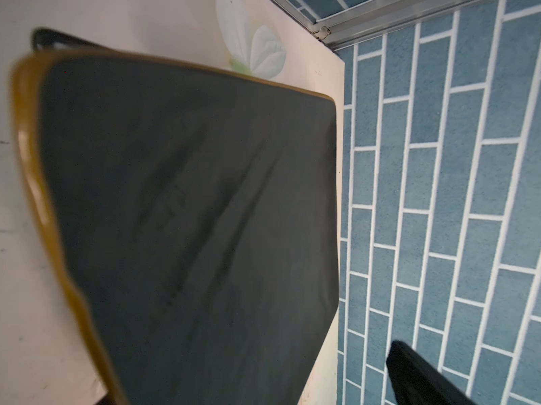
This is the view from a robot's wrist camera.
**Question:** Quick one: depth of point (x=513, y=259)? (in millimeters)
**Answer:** 283 millimeters

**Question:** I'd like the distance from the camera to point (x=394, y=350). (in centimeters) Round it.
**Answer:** 8 centimeters

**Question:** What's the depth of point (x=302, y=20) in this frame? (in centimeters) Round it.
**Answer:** 34 centimeters

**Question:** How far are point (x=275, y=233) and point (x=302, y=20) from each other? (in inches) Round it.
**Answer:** 13 inches

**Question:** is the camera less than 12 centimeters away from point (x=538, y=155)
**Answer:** No

